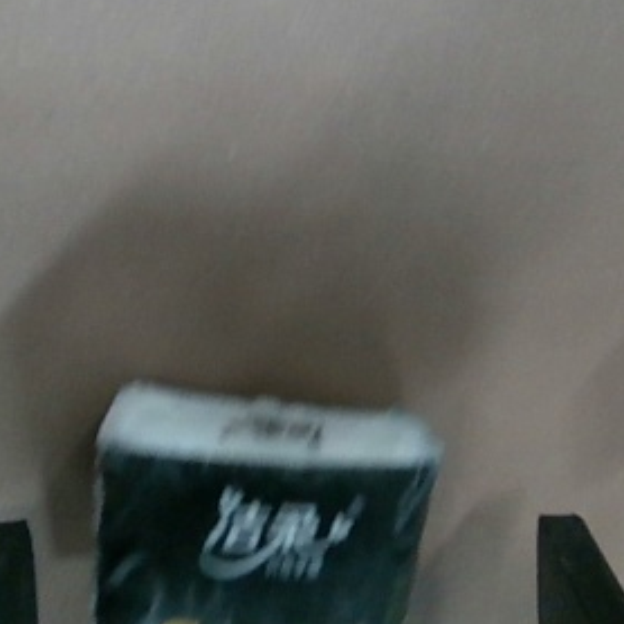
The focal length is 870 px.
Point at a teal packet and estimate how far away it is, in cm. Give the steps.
Position in the image: (261, 519)
Edges: (98, 568), (409, 583)
Size in the image = √((409 − 98)² + (583 − 568)²) = 311 px
Real size ≈ 4.8 cm
Distance = focal length × real size ÷ size in the image = 870 × 4.8 ÷ 311 = 13.4 cm
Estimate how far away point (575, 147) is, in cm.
15.1
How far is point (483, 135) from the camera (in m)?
0.148
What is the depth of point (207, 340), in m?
0.150
